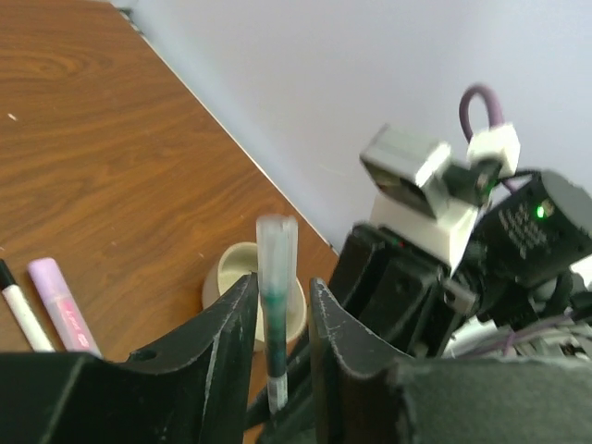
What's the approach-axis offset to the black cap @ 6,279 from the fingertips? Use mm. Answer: 103mm
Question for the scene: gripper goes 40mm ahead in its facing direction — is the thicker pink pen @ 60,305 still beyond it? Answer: yes
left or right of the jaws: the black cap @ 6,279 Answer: left
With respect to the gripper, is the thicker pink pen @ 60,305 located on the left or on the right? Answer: left
